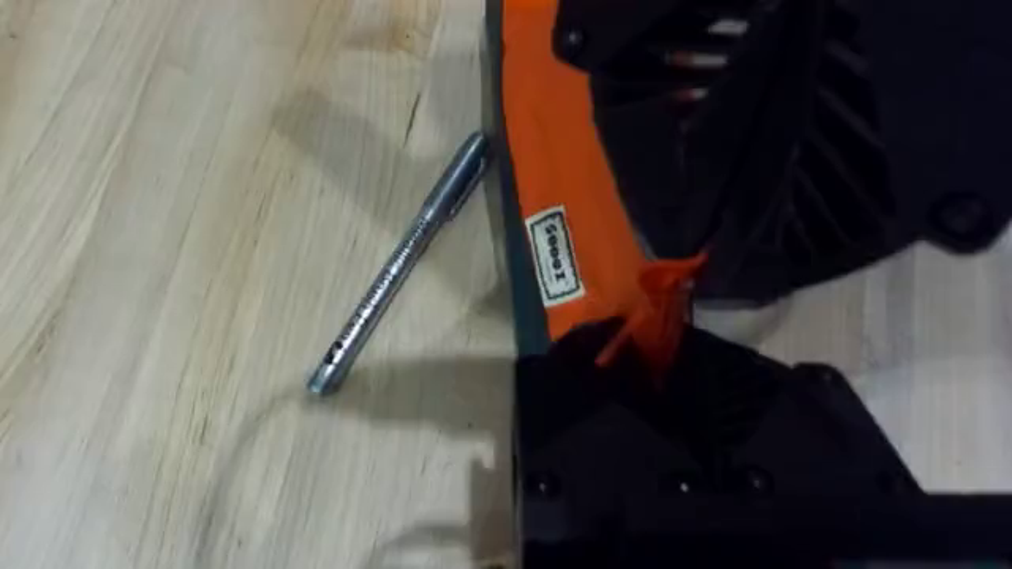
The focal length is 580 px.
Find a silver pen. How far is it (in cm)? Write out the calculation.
Position in the image: (396, 271)
Opposite edges: (320, 394), (486, 138)
Size in the image = √((486 − 320)² + (394 − 138)²) = 305 px
Actual size ≈ 14.0 cm
Depth = focal length × actual size ÷ size in the image = 580 × 14.0 ÷ 305 = 26.6 cm
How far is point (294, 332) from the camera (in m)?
0.26
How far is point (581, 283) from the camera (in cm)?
18.1
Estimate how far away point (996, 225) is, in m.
0.10
